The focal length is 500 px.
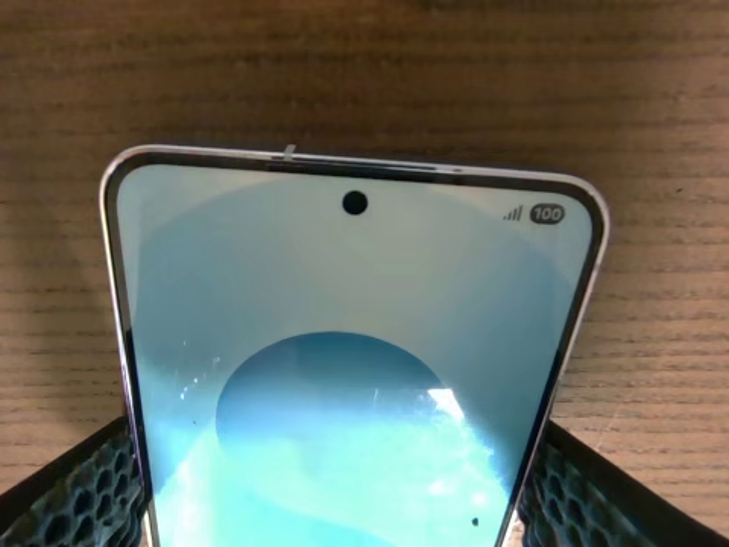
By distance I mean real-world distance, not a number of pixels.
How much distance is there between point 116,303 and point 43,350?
0.071ft

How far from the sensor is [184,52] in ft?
0.204

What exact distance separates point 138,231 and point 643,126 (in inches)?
2.78

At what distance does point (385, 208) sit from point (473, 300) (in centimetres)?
1.9

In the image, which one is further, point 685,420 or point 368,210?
point 685,420

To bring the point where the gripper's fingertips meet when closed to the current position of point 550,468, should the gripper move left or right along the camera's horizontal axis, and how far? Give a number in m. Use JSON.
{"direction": "right", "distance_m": 0.039}

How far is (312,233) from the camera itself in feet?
0.218

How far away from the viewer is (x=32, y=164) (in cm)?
6.7

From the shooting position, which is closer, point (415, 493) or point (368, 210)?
point (368, 210)

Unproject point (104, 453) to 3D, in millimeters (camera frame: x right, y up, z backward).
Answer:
(-43, -30, -78)

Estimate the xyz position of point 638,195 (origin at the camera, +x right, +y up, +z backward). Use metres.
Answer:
(0.040, 0.011, -0.075)

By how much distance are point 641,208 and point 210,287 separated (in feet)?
0.210

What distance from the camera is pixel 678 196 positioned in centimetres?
7.5

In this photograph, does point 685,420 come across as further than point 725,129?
Yes

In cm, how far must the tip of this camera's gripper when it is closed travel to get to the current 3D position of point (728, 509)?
8.4

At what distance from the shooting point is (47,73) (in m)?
0.062

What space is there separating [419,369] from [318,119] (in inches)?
1.58

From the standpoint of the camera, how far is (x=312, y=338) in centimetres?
7.4

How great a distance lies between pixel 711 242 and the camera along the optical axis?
79mm

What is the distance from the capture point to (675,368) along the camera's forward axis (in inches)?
3.50

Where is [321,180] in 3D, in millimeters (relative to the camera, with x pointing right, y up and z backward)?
(-6, 12, -64)

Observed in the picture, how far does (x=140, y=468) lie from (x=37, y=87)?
64mm

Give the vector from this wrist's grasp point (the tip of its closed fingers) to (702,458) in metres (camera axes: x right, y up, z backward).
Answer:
(0.073, -0.001, -0.004)

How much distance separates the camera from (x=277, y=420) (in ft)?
0.263
